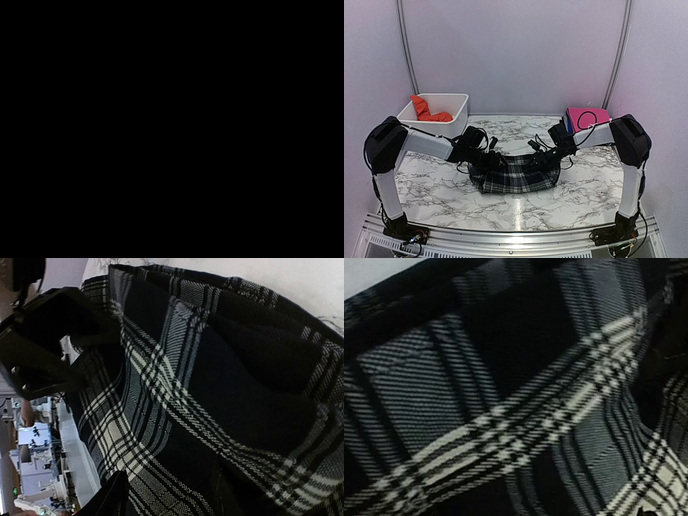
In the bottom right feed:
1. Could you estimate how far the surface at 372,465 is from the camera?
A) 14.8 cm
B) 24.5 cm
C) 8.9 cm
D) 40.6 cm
C
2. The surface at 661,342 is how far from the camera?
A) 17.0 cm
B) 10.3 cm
A
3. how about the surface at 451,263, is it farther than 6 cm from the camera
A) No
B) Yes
B
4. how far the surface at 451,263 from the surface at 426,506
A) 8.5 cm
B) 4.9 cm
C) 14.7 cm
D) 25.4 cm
A
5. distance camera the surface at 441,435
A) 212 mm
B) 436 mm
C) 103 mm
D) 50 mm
C
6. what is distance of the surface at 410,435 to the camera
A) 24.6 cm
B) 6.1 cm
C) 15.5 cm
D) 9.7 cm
D
